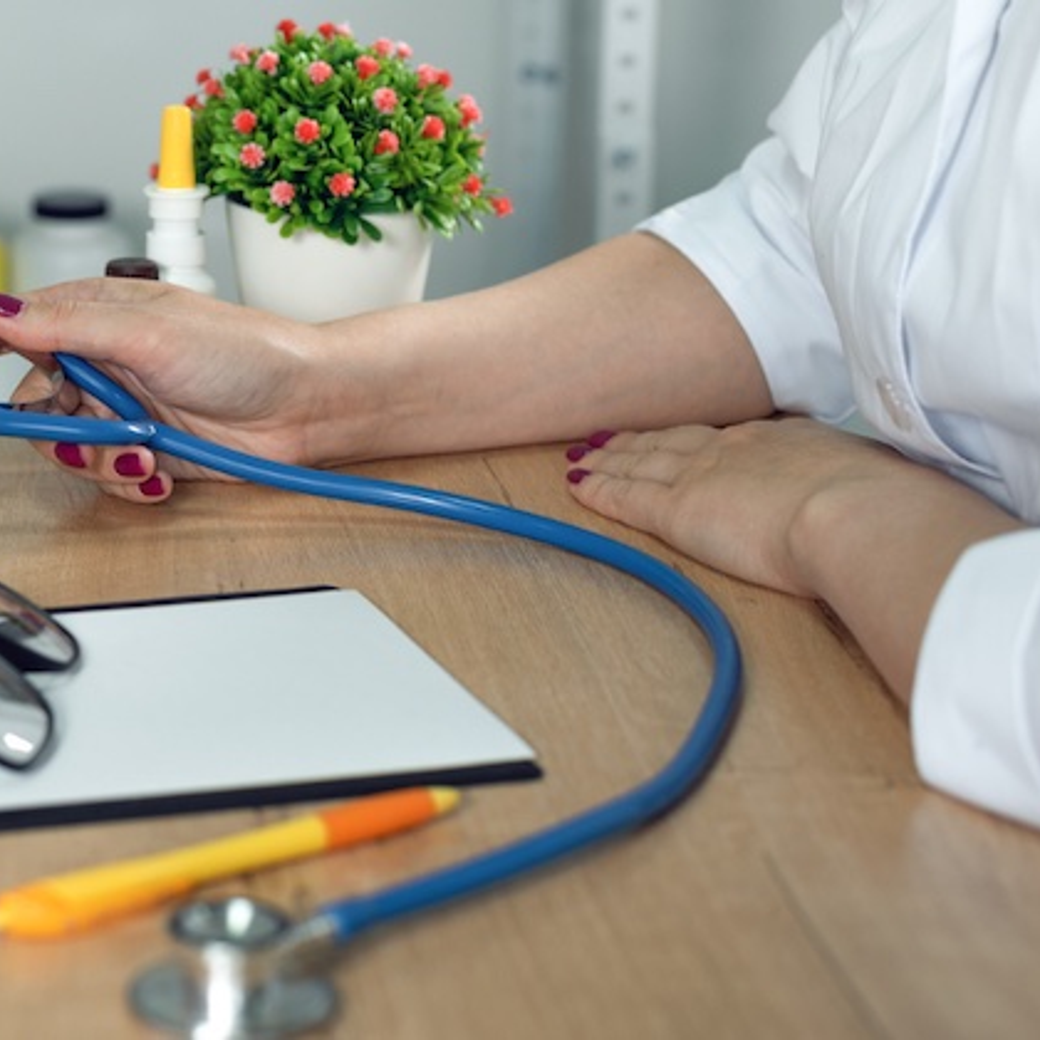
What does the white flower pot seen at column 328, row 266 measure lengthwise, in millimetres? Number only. 91
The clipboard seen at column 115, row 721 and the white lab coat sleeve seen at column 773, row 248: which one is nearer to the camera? clipboard
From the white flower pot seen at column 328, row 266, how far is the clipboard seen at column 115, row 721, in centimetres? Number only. 48.6
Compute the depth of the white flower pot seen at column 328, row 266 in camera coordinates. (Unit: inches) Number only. 60.7
